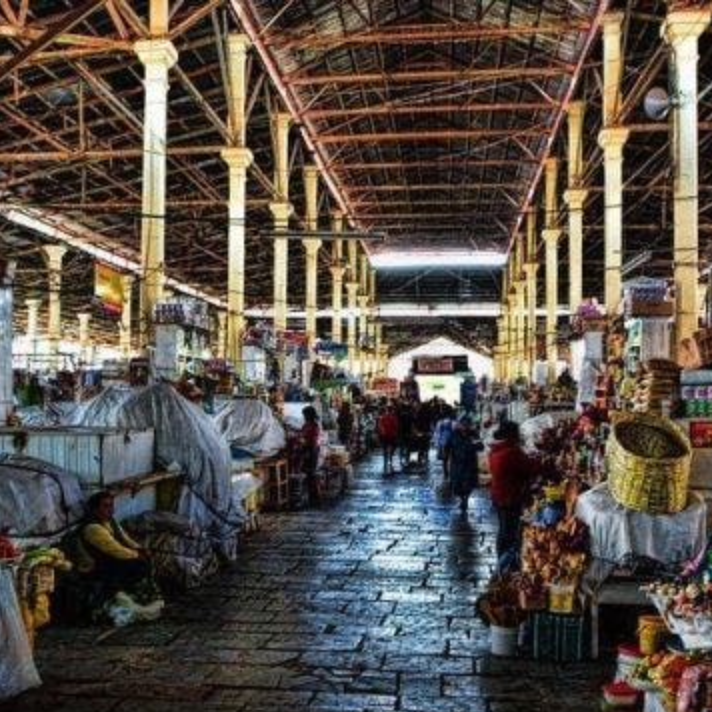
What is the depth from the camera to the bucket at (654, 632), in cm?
520.7
